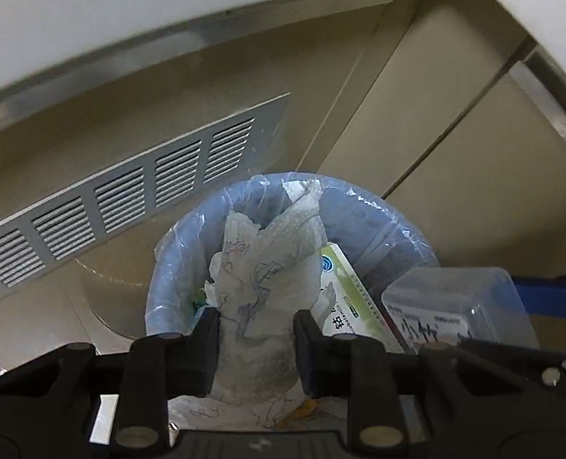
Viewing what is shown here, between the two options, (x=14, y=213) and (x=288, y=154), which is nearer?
(x=14, y=213)

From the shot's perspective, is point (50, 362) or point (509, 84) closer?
point (50, 362)

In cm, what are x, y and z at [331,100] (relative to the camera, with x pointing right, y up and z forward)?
(3.6, 9.5, 29.5)

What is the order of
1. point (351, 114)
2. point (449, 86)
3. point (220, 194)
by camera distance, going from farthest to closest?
point (351, 114) → point (220, 194) → point (449, 86)

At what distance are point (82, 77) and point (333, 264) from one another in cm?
26.8

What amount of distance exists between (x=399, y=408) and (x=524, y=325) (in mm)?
127

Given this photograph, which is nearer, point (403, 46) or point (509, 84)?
point (509, 84)

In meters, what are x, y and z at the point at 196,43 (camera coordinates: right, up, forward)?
(-0.035, 0.075, 0.155)

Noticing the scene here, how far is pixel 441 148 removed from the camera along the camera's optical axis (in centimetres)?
29.7

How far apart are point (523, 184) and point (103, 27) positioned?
0.874 feet

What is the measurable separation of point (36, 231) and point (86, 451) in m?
0.17

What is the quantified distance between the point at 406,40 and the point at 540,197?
14.6 centimetres

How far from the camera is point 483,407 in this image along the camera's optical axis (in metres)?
0.07

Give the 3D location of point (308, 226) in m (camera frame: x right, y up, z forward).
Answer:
(0.011, 0.001, 0.181)

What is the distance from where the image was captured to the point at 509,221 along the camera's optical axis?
27.5cm

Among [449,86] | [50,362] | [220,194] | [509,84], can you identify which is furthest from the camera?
[220,194]

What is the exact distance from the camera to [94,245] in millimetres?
252

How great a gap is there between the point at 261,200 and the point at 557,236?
231 millimetres

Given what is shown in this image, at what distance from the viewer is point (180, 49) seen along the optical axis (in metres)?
0.15

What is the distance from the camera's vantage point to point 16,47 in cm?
7.9

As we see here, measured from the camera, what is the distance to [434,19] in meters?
0.24

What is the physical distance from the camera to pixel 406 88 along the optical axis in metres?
0.30

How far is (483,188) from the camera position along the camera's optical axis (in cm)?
28.2
